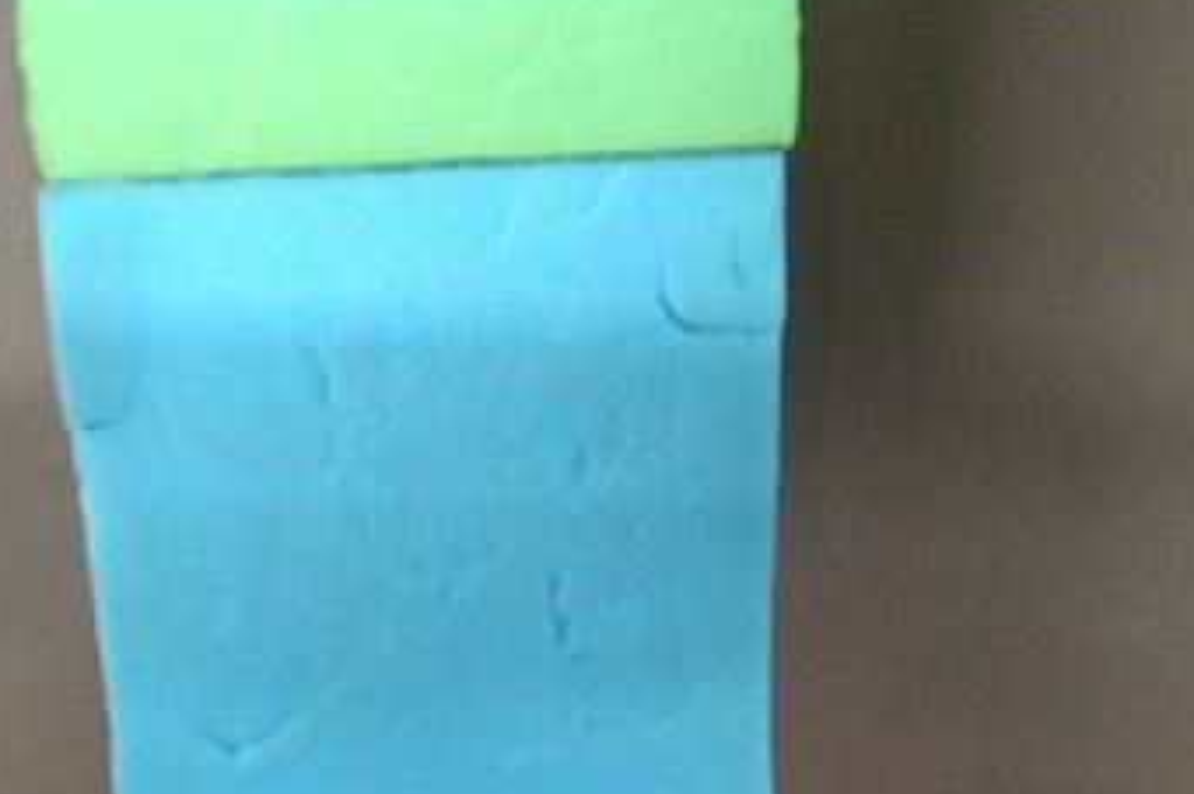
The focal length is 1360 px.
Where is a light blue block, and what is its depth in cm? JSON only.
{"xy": [421, 428], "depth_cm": 10.1}
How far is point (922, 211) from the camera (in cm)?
15.9
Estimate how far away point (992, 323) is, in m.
0.162
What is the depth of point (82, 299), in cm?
10.0
